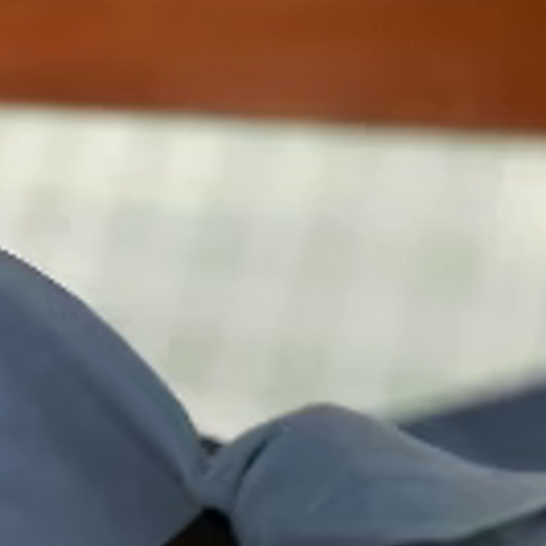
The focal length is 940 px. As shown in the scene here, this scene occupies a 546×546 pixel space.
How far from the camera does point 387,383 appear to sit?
1.791 feet

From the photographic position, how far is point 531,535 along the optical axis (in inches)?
19.54

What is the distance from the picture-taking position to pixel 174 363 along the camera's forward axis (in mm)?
605

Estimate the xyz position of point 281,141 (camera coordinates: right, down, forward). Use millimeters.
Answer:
(5, -87, 630)

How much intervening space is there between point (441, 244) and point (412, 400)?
0.095m

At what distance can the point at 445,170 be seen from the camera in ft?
1.890

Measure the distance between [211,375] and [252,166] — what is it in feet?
0.473

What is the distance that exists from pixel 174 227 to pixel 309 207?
0.098 m

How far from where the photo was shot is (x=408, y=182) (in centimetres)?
58.3

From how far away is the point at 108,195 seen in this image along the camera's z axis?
0.671m

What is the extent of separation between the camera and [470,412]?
52.1cm

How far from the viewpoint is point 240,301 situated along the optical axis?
23.55 inches

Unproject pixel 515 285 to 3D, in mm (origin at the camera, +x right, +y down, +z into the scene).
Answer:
(135, 7, 533)

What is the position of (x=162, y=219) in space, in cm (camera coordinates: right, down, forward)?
(-7.6, -3.6, 64.6)

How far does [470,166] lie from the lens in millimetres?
570

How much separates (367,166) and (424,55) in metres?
0.077

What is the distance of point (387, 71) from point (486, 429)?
236 mm

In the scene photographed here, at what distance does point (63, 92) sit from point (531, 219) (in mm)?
369
